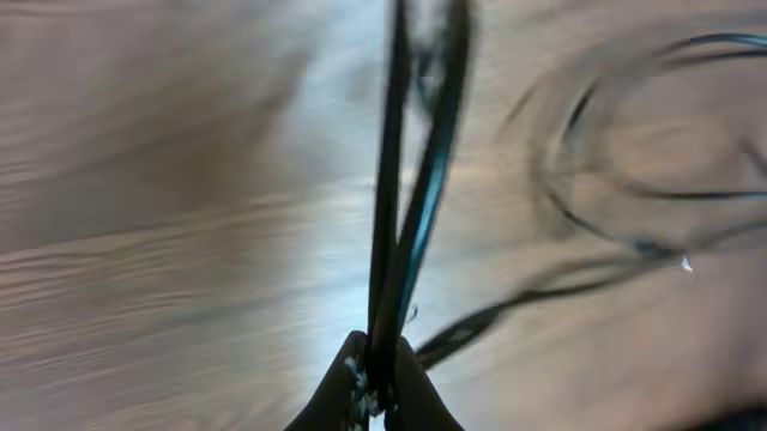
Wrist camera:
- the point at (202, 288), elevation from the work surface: 0.0 cm
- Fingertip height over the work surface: 18.4 cm
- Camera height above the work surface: 26.1 cm
